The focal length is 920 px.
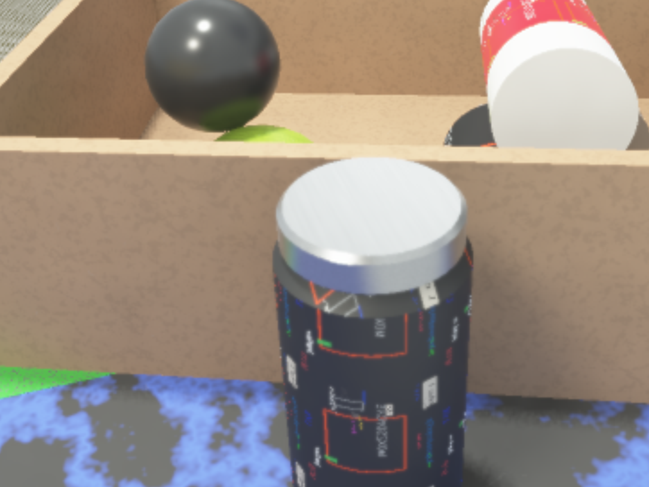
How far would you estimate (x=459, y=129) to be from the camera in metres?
0.491

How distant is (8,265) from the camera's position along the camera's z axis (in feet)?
1.329

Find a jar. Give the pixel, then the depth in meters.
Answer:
[373, 348], 0.287 meters

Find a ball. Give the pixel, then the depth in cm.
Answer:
(212,65), 41.5 cm

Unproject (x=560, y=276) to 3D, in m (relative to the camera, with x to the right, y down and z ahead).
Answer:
(0.095, 0.013, 0.372)

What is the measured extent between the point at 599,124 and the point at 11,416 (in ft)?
0.940

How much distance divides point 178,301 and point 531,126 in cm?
17.0

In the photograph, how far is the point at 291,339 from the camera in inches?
12.01

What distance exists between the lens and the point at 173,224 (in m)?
0.381

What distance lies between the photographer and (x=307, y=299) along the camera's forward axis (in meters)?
0.287

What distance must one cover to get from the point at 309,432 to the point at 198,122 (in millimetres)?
174

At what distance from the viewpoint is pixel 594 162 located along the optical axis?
341 mm

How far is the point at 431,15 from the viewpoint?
613 millimetres

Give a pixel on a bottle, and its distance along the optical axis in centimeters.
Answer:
(553, 70), 37.2 centimeters

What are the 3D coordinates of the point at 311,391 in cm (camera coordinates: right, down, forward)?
(-0.4, 4.9, 31.0)

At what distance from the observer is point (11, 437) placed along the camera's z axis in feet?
1.332

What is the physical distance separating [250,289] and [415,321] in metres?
0.127
